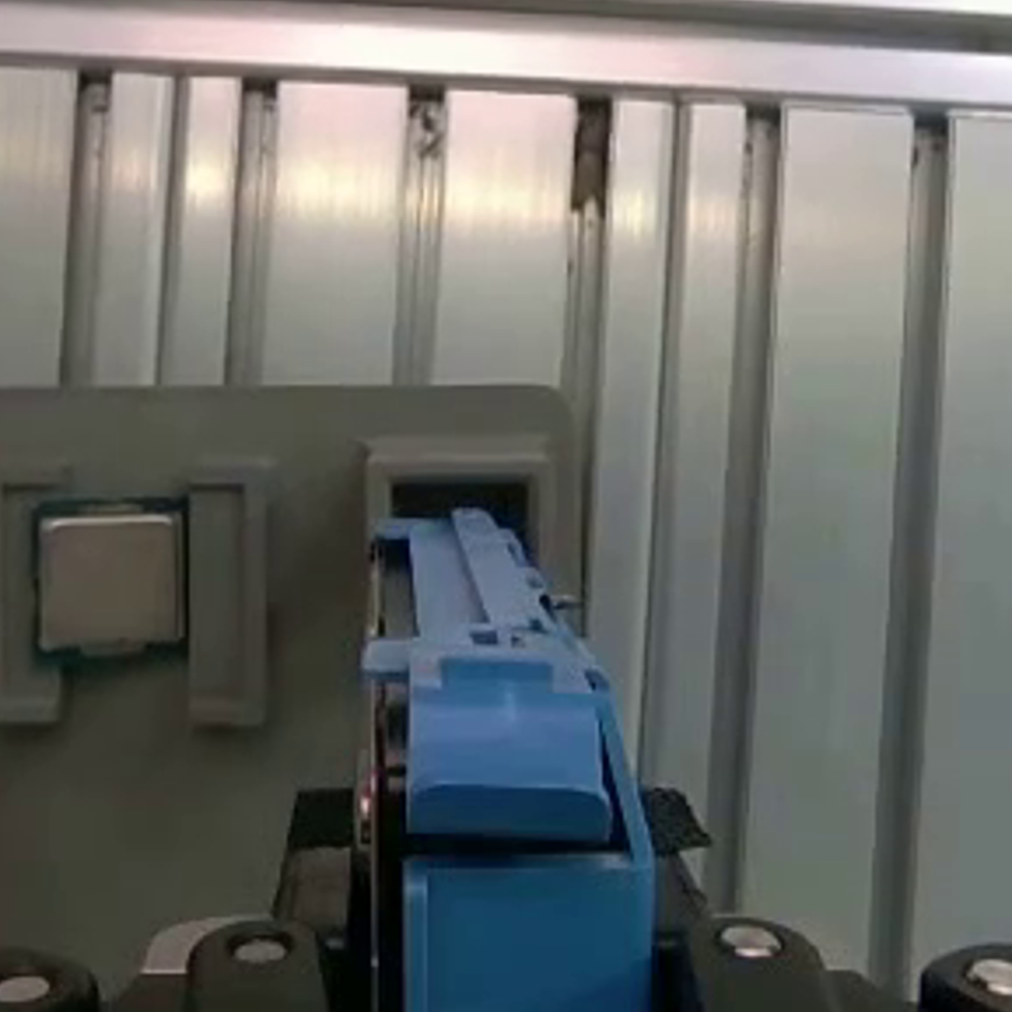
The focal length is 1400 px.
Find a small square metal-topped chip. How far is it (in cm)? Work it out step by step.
Location: (106, 565)
Edges: (110, 509), (110, 653)
Size in pixels = 653 - 509 = 144 px
Actual size: about 3.3 cm
Distance from the camera = focal length * actual size / size in pixels = 1400 * 3.3 / 144 = 32.1 cm
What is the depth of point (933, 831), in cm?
32.6
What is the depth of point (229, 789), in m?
0.320
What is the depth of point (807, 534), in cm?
32.9
